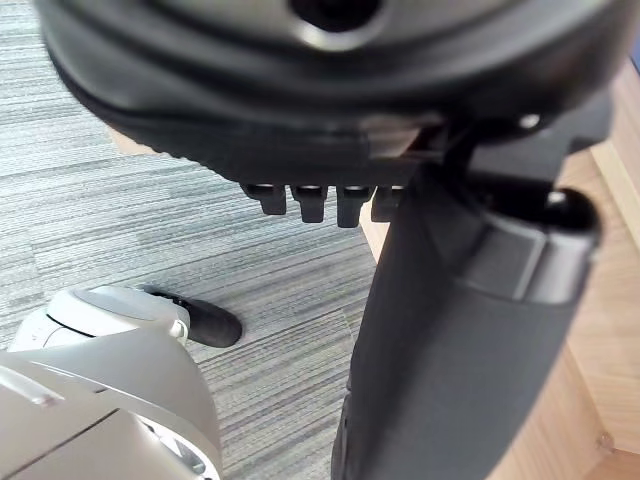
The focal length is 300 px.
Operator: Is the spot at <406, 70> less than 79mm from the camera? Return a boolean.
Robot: true
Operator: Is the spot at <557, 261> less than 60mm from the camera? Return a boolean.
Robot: true
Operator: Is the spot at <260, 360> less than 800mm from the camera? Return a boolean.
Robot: true
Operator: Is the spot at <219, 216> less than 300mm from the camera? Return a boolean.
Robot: false
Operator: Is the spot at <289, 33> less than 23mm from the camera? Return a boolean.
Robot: false
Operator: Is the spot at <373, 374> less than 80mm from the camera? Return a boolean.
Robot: true
